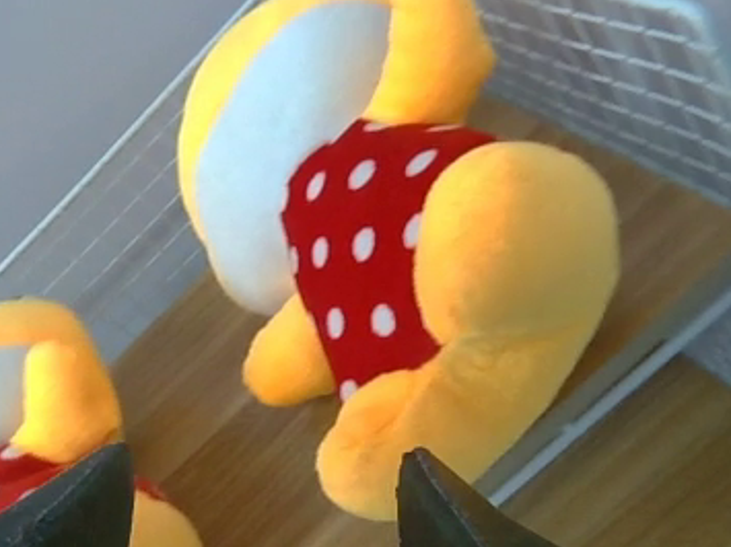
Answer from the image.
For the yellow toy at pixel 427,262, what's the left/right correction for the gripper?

right: 3.3 cm

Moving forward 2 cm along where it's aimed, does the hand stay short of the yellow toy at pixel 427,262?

yes

